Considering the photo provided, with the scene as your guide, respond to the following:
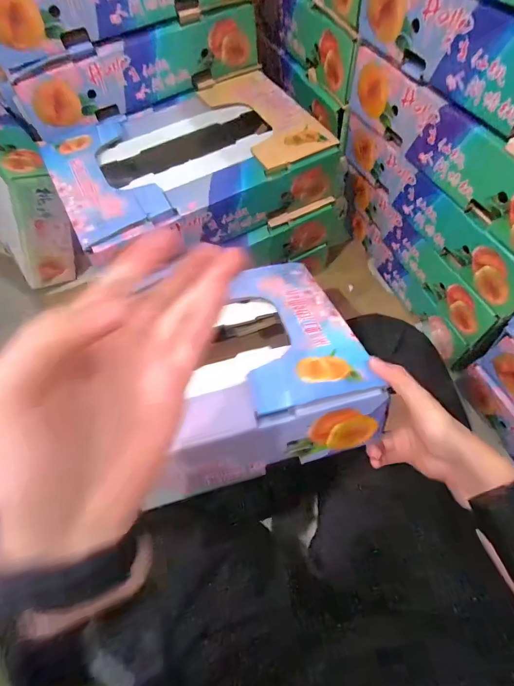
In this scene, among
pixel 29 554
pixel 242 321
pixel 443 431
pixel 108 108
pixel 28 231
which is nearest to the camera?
pixel 29 554

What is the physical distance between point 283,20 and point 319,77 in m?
0.124

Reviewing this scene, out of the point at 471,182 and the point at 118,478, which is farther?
the point at 471,182

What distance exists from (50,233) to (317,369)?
623mm

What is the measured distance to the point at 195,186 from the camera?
0.526 meters

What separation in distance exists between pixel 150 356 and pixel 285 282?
0.324 meters

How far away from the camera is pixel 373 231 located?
0.755 meters

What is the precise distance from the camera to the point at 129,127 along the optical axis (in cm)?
58.8

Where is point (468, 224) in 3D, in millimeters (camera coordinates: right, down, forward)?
(280, -156, 492)

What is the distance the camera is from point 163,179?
0.532 metres

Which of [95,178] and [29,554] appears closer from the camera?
[29,554]

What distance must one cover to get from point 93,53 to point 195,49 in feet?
0.534

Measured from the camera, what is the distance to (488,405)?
2.025 feet

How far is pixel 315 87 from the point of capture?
2.215 feet

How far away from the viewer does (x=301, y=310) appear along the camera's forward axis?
1.458 feet

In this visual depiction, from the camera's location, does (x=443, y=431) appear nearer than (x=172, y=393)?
No

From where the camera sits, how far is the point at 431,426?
0.347 m

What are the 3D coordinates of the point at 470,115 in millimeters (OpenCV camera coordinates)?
(241, -257, 421)

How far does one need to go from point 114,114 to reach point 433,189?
1.751 ft

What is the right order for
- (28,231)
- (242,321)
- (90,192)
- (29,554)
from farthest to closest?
(28,231) → (90,192) → (242,321) → (29,554)

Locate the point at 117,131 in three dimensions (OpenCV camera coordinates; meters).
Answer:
(-0.220, -0.332, 0.587)

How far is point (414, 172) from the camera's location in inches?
21.42

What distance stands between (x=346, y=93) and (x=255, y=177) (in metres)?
0.234
